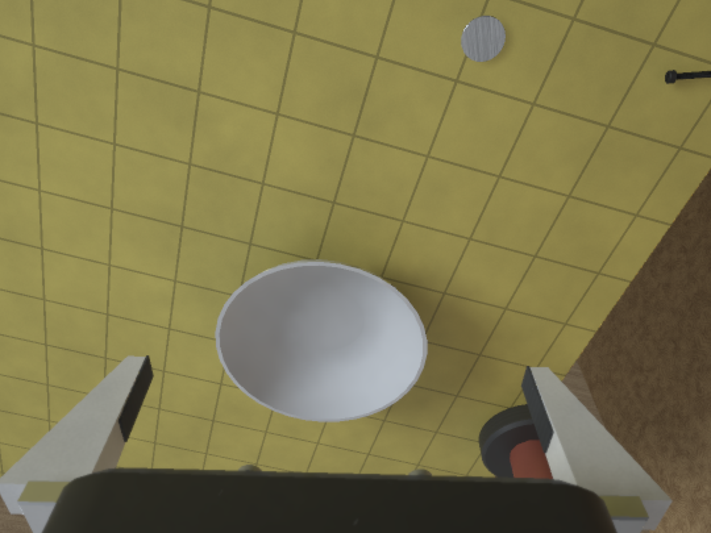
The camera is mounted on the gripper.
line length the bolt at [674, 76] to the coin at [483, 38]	4.5in
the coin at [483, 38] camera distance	13.1in
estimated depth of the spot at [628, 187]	15.1in
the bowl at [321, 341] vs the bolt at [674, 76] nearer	the bolt
